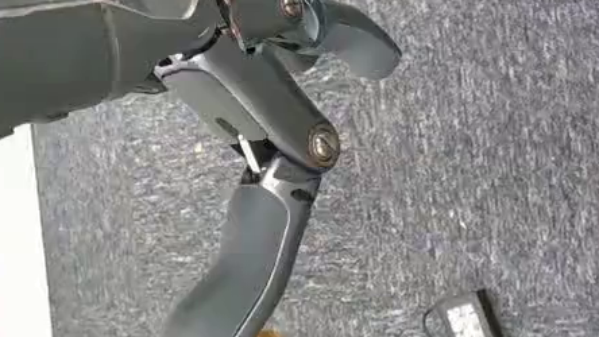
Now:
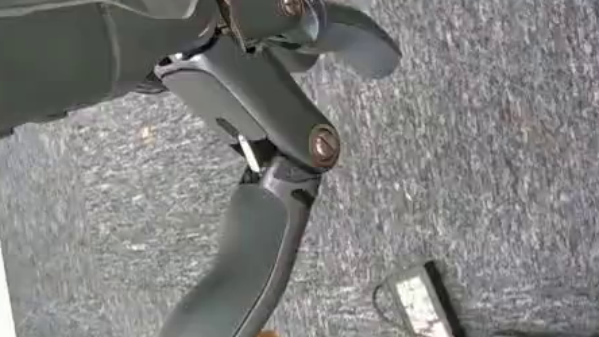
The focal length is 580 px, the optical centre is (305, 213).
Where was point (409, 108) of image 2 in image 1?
[467, 139]
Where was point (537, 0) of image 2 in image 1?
out of view
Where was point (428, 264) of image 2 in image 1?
[479, 292]
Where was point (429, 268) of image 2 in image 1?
[481, 296]
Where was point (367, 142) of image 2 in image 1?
[423, 169]
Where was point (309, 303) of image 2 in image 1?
[355, 324]
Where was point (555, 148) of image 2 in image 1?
out of view
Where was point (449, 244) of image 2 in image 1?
[502, 273]
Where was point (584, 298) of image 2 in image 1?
out of view
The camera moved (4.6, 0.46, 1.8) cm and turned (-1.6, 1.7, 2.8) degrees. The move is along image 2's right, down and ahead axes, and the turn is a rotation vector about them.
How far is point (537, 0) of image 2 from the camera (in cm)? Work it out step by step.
Match in image 1: out of view, so can't triangulate
Estimated depth ≈ 56.0 cm
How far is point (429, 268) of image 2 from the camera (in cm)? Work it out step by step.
Match in image 1: (481, 296)
Lens distortion: small
Corrected for the turn = (481, 296) rotated by (1.6, -1.7, -2.8) degrees = (465, 271)
Disparity in x = 465 - 429 = 36 px
Pixels from centre = 465 - 305 = 160 px
Depth = (focal length * move right - pixels from centre * move ahead) / disparity = (580 * 4.6 - 160 * 1.8) / 36 = (2668 - 288) / 36 = 2380 / 36 = 66.1 cm
